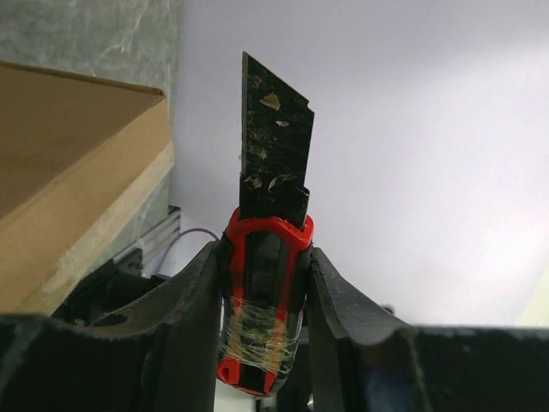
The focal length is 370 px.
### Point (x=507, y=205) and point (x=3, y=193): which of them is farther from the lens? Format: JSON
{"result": "point (x=507, y=205)"}

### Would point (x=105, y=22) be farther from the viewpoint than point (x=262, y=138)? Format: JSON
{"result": true}

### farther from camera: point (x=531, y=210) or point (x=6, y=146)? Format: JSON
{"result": "point (x=531, y=210)"}

